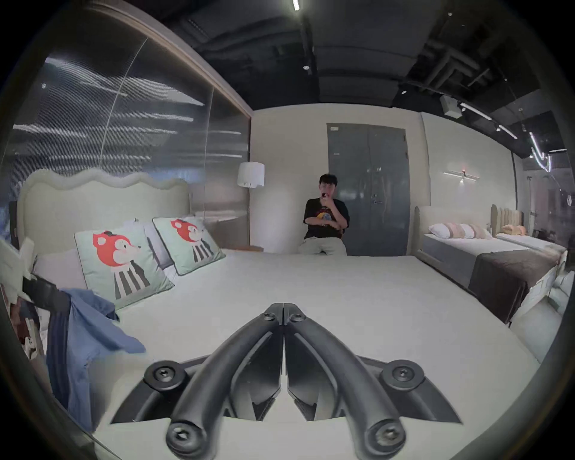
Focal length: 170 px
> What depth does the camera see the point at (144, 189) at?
About 96.4cm
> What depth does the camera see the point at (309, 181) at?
About 273.4cm
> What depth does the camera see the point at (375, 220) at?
About 260.0cm
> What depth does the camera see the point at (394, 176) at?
About 241.6cm
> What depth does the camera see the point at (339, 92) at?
About 211.7cm
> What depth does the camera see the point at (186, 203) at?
About 142.3cm
